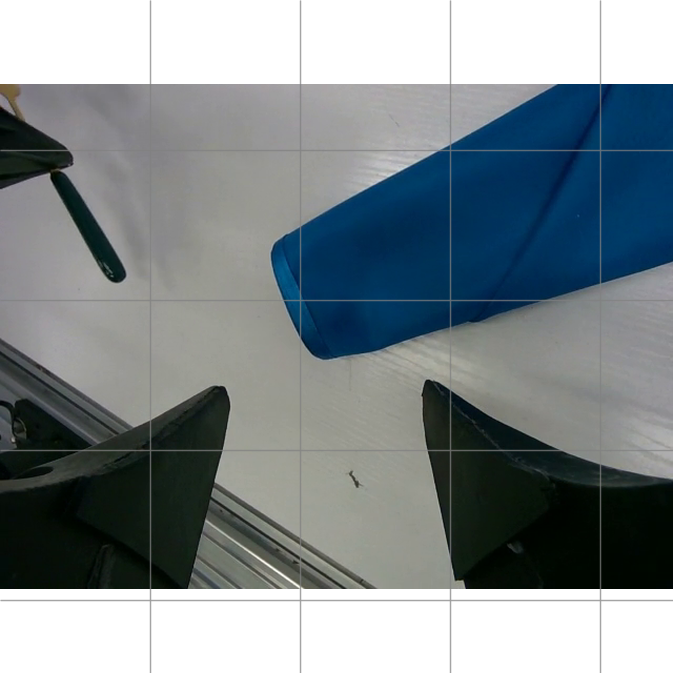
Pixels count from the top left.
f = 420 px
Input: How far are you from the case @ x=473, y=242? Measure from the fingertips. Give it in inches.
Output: 4.1in.
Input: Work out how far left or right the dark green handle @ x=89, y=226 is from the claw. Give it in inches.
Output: Left 6.5in.
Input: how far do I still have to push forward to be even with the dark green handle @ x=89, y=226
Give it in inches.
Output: 6.3in.
